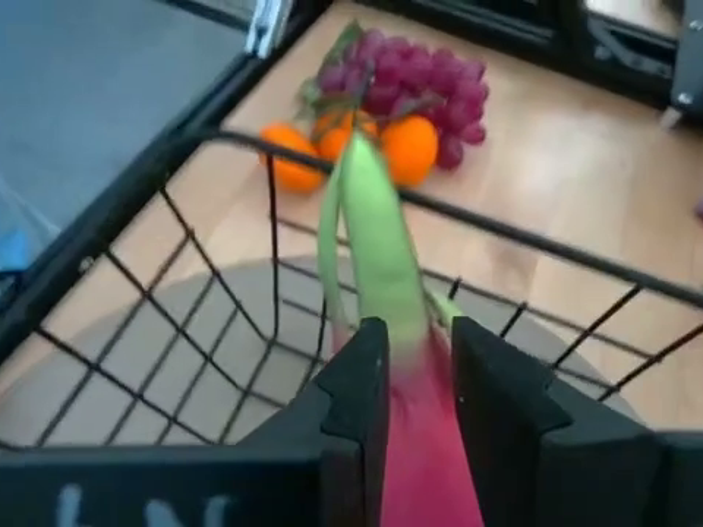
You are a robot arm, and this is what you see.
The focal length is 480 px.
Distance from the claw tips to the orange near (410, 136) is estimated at 206mm.
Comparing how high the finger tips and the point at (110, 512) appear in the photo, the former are higher.
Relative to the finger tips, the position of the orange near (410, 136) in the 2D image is higher.
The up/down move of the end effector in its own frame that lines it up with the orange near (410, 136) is 27mm up.
